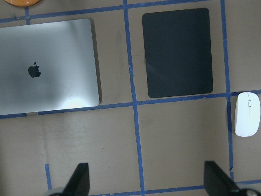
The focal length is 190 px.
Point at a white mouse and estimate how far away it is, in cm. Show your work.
Location: (247, 113)
Opposite edges: (246, 136), (249, 92)
Size in the image = √((249 - 246)² + (136 - 92)²) = 44 px
True size ≈ 11.2 cm
Distance = focal length · true size / size in the image = 190 · 11.2 / 44 = 48.4 cm
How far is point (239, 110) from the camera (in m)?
0.467
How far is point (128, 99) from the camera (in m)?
0.482
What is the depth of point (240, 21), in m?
0.462
